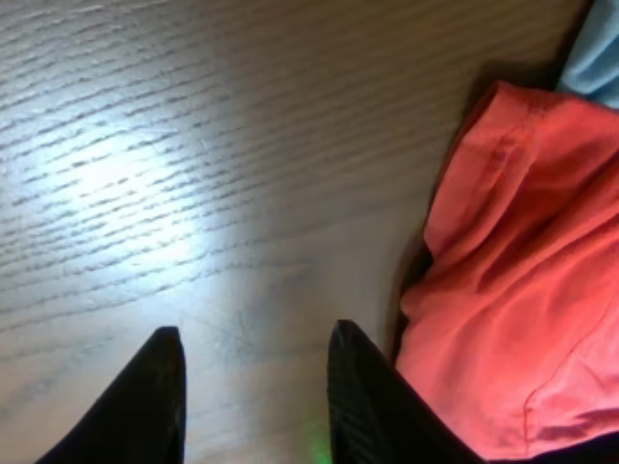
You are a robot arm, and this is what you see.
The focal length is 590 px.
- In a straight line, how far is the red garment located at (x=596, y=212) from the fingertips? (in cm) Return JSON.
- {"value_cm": 17.3}
